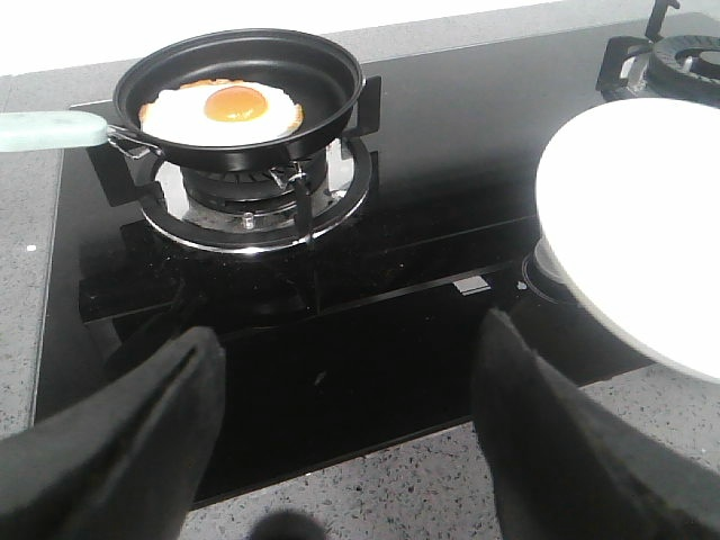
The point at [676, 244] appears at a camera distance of 28cm.
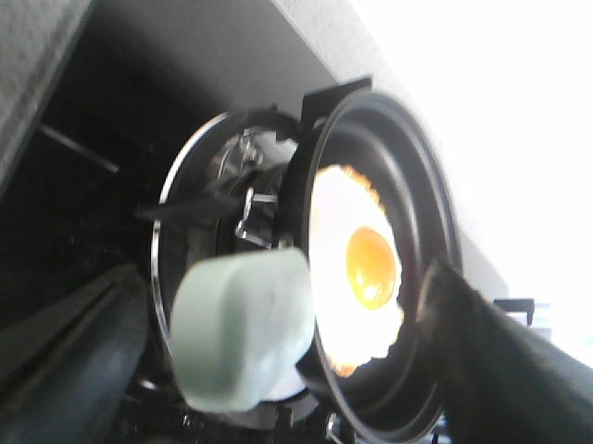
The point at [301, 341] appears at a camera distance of 13cm.
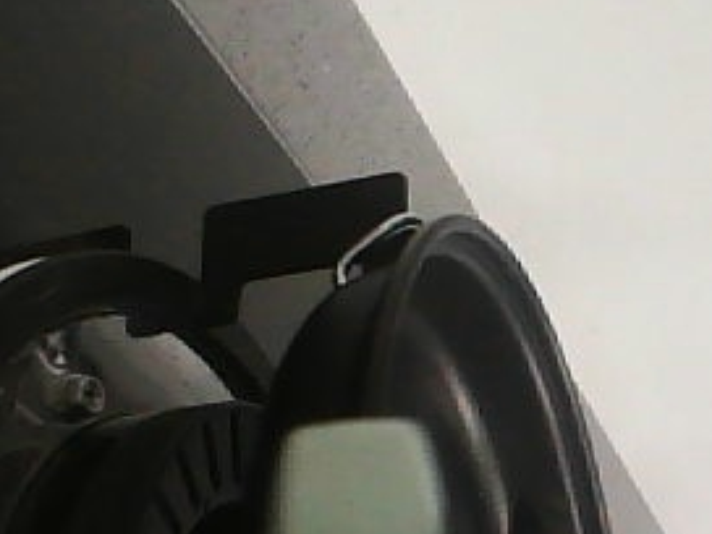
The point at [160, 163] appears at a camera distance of 33cm.
